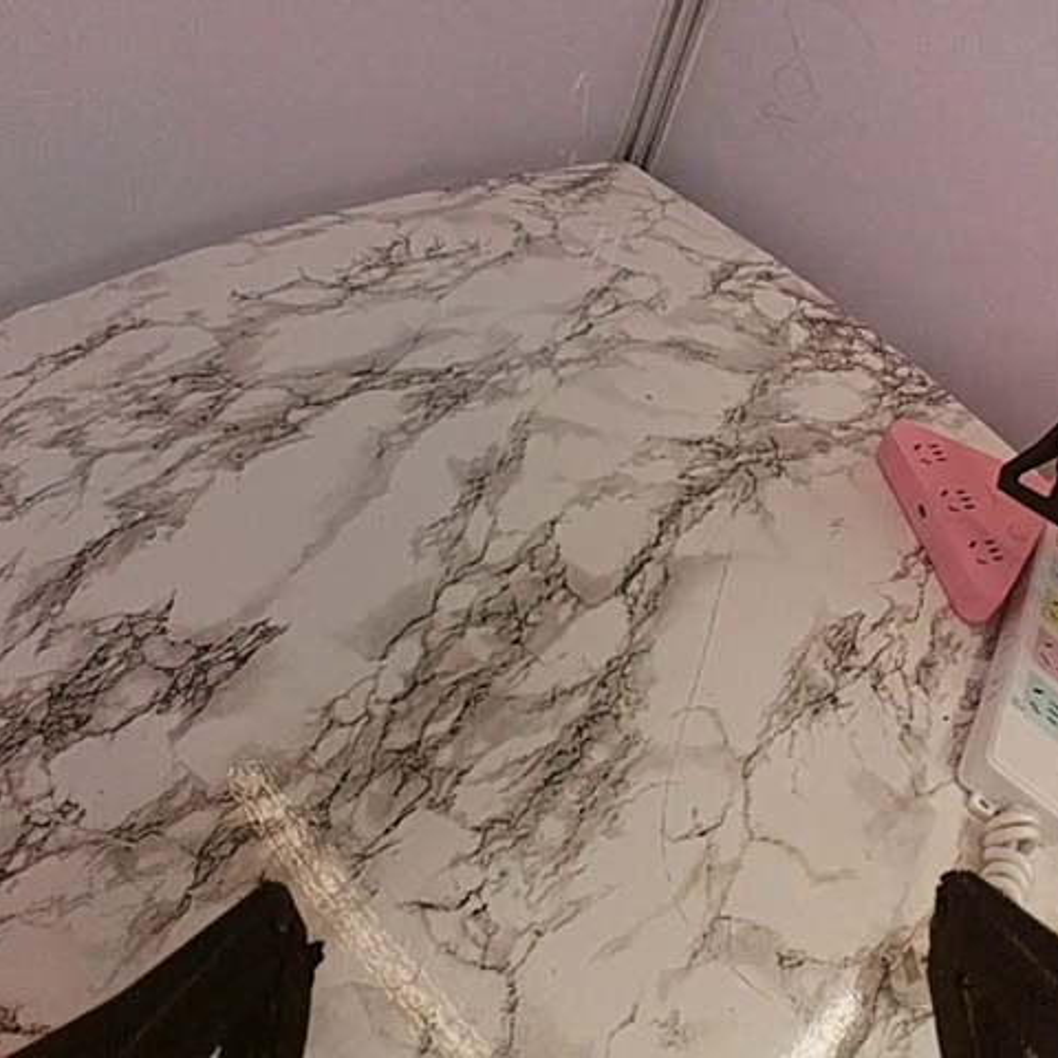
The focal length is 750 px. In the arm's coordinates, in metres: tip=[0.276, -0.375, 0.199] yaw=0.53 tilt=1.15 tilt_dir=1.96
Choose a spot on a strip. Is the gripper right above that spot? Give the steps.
Strip: pixel (1050, 684)
Where the gripper would land: (474, 1012)
Error right in the image ~ 0.308 m
Error up in the image ~ 0.157 m
Image right, in the arm's axes = (cos(yaw), sin(yaw)) = (cos(0.53), sin(0.53)) = (0.863, 0.506)
Image up, in the arm's axes = (-sin(yaw), cos(yaw)) = (-0.506, 0.863)
Move = error right * image right + error up * image up = 0.308 * (0.863, 0.506) + 0.157 * (-0.506, 0.863) = (0.186, 0.291) m
Target = tip + move = (0.276, -0.375) + (0.186, 0.291) = (0.462, -0.084) m
Length of the move = sqrt(0.186**2 + 0.291**2) = 0.345 m
Lined up (within 0.02 m)? 0.345 >= 0.02, so no
